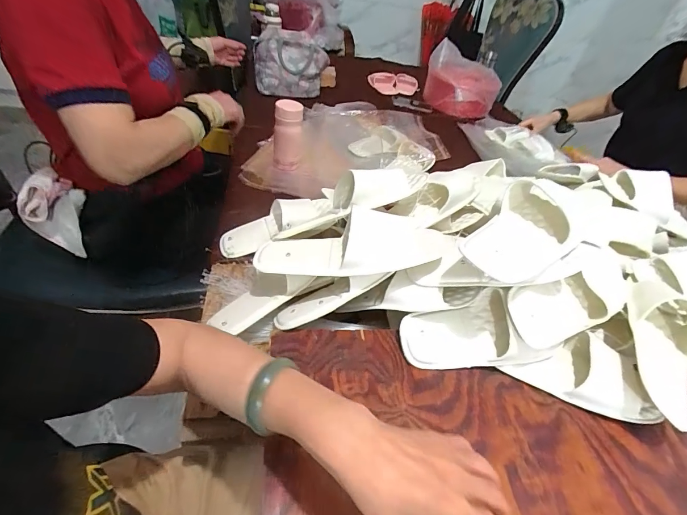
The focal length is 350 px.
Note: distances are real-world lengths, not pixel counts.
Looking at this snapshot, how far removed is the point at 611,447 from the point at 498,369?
0.148 m

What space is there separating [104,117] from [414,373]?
56.5 centimetres

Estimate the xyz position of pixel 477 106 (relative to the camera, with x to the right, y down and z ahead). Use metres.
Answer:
(0.535, -0.603, 1.397)

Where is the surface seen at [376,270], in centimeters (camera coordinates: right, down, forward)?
(4.3, 1.7, 45.9)

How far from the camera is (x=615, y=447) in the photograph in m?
0.427

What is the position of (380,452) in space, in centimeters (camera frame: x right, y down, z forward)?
(2.7, 14.0, 25.2)

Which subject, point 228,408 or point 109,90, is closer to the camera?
point 228,408

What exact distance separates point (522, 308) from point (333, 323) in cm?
26.6

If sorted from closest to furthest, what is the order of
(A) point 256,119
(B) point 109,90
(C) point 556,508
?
(C) point 556,508 → (B) point 109,90 → (A) point 256,119

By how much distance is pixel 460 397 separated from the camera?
43.8 centimetres

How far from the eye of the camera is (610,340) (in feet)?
1.687

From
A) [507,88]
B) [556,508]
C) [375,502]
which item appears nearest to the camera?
[375,502]

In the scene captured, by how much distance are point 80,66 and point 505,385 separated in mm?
726

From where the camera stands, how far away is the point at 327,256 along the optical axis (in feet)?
1.627

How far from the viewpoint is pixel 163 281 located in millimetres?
759

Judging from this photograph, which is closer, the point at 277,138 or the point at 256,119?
the point at 277,138

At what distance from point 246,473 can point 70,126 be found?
564 millimetres

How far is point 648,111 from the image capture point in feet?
3.753

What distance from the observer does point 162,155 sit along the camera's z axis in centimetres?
57.5

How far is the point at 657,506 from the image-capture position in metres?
0.385

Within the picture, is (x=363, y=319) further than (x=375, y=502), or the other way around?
(x=363, y=319)

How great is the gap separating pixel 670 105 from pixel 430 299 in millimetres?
1231

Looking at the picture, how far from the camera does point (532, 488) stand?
37.4 cm
